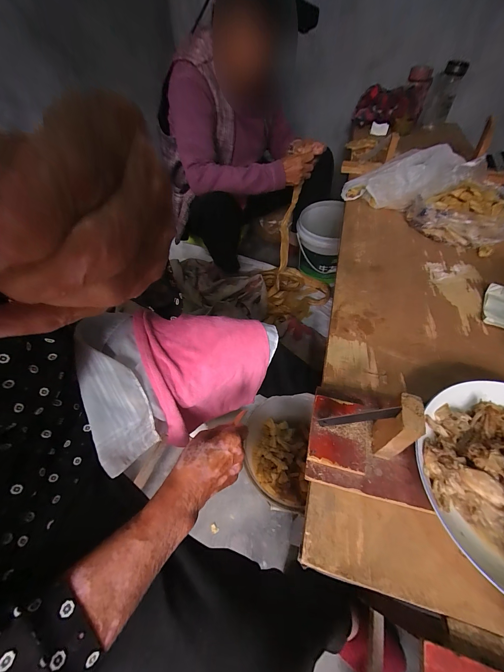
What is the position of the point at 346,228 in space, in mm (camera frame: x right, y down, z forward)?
(223, -254, 619)

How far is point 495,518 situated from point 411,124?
1167 millimetres

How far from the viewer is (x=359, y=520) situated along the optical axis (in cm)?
28.1

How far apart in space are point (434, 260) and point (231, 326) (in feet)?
1.44

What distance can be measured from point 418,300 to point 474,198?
0.29 metres

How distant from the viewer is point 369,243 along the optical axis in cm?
57.7

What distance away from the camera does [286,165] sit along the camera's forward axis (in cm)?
75.9

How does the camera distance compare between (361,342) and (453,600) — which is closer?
(453,600)

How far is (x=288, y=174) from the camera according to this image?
0.78m

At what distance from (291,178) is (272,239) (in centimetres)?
62.8

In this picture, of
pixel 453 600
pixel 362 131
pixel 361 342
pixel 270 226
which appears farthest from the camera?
pixel 270 226

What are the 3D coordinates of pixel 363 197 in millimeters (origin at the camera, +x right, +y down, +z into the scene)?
(293, -365, 689)

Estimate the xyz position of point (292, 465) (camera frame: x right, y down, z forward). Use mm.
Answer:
(106, 340, 689)

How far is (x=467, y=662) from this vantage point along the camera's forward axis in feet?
0.75

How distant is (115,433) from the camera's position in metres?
0.34

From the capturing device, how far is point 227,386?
0.46 metres

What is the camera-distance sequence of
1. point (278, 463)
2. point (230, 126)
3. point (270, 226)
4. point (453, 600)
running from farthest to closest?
point (270, 226) > point (230, 126) > point (278, 463) > point (453, 600)

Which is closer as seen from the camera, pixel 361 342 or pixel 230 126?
pixel 361 342

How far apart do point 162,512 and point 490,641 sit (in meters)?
0.33

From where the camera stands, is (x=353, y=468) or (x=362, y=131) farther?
(x=362, y=131)

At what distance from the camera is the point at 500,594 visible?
23.6 cm

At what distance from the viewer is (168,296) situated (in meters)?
0.36

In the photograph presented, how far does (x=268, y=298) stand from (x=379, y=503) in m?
0.84
